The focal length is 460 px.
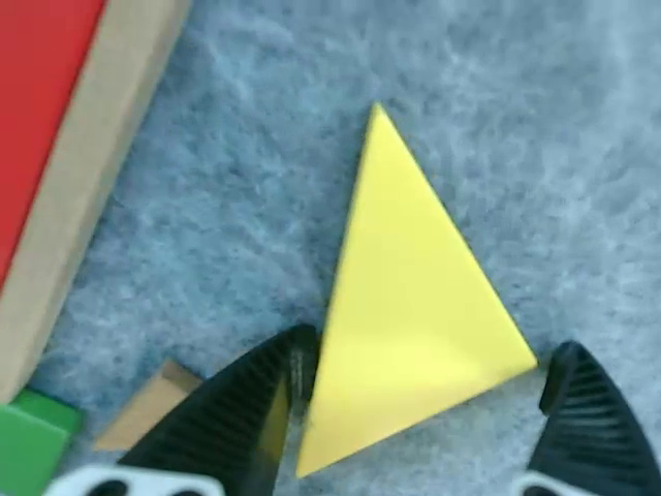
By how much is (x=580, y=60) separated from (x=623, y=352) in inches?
2.78

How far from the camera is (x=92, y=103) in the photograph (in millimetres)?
84

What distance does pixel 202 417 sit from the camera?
8.7cm

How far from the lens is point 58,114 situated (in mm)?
85

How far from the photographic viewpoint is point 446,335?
4.11 inches

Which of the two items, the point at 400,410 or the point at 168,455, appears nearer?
the point at 168,455

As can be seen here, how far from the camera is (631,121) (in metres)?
0.090

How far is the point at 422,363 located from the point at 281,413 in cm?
3.4

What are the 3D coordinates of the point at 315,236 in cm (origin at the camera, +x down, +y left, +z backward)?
(-0.3, 0.6, -10.3)

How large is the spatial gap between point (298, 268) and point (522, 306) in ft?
0.173

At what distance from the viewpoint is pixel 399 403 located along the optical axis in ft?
0.363

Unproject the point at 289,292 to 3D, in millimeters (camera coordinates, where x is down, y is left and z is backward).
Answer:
(11, 13, -110)

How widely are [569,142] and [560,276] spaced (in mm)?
31

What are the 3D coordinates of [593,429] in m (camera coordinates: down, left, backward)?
(0.033, -0.046, -0.086)

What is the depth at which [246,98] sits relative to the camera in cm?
9.1

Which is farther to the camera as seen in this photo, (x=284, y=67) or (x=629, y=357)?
(x=629, y=357)

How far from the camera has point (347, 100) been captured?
0.091m

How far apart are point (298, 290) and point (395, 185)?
0.115 feet

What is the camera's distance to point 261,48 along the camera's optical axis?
0.286ft

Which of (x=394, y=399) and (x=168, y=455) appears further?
(x=394, y=399)
